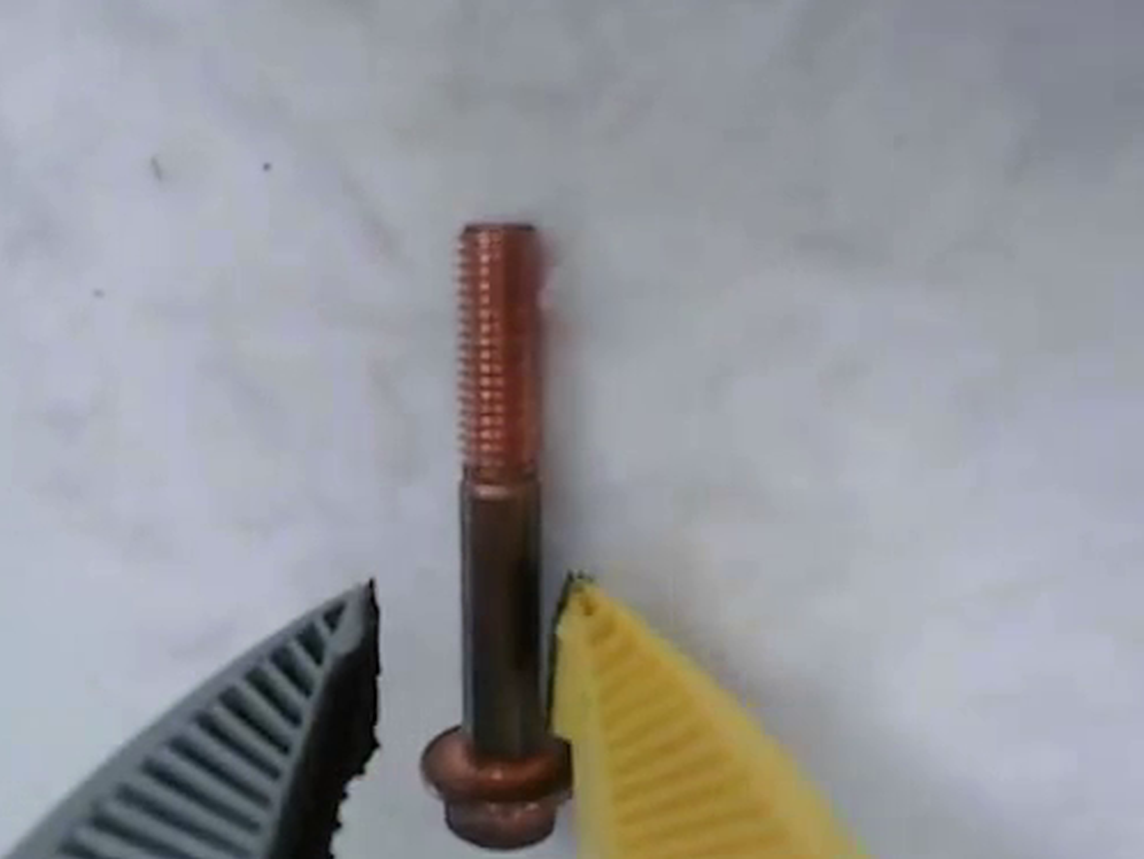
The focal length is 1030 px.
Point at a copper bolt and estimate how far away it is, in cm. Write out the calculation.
Position in the image: (499, 522)
Endpoints: (496, 223), (496, 846)
Apparent span = 846 - 223 = 623 px
Actual span: about 7.5 cm
Depth = focal length * actual span / apparent span = 1030 * 7.5 / 623 = 12.4 cm
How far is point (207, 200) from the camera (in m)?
0.140
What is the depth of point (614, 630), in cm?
11.8
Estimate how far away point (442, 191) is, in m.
0.123
